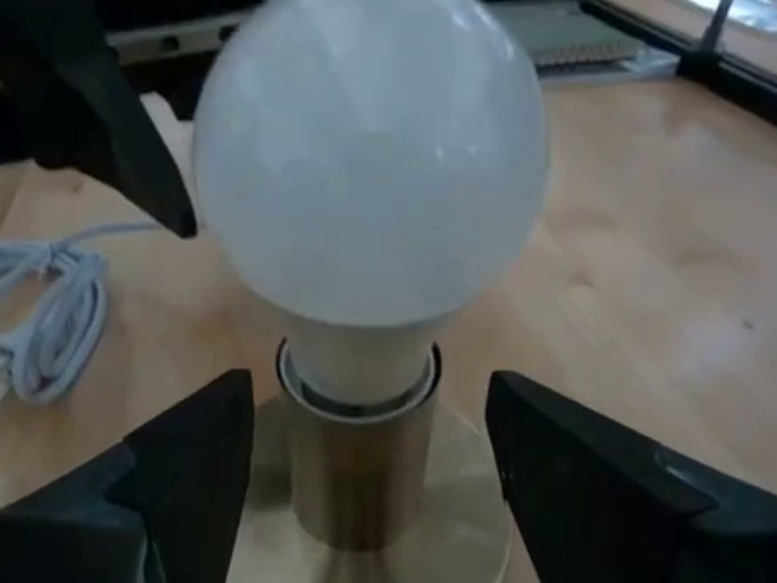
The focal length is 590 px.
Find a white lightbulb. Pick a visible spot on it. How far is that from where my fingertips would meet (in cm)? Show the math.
Where the fingertips would meet: pixel (370, 398), depth ≈ 10.9 cm
White lightbulb: pixel (371, 149), depth ≈ 8.3 cm
Forward = object depth − fingertip depth = 8.3 − 10.9 = -2.6 cm
Right of the fingertips ≈ -0.2 cm
Down from the fingertips ≈ -4.0 cm
Distance = √(forward² + right² + down²) = √((-2.6)² + (-0.2)² + (-4.0)²) = 4.8 cm
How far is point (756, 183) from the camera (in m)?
0.35
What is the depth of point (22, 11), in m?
0.15
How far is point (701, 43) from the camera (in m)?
0.47
